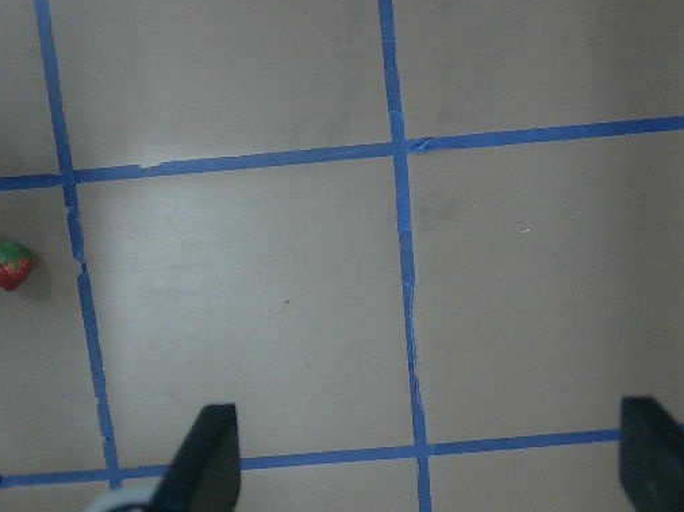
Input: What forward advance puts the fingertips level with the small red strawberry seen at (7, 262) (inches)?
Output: Something like 10.9 inches.
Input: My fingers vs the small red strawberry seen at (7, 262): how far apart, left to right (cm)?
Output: I'd say 27.6 centimeters left.
